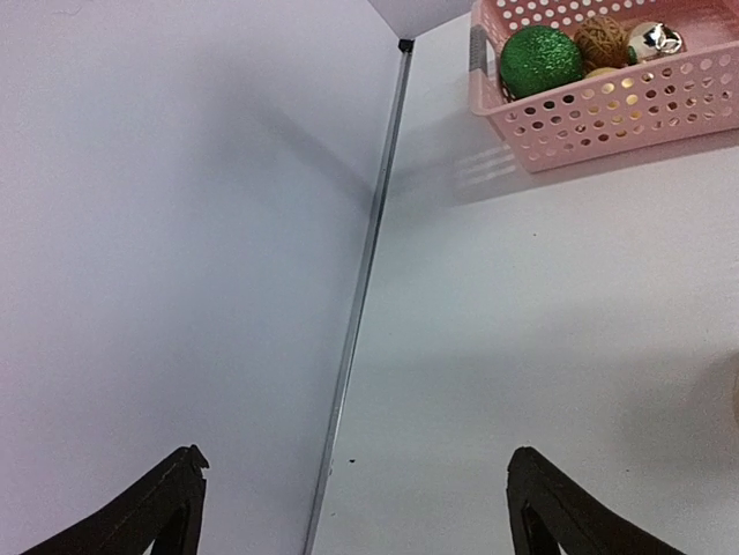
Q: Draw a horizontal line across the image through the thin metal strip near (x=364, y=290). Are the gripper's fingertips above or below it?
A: Below.
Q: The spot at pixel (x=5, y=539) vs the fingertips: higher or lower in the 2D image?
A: Lower.
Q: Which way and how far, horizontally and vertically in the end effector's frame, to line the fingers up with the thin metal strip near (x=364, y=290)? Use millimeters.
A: Right: 5 millimeters, down: 95 millimeters.
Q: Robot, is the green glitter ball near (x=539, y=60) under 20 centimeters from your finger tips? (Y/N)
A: N.
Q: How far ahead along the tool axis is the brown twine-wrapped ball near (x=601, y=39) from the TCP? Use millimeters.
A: 251 millimeters.
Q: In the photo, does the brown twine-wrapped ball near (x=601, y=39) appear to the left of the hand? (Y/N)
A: N.
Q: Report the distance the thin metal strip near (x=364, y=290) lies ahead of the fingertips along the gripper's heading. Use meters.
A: 0.280 meters.
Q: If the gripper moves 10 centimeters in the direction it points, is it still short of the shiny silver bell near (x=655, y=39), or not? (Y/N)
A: Y.
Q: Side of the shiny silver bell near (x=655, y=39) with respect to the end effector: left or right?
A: Right.
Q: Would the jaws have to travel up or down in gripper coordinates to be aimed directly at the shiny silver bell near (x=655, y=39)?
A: Up.
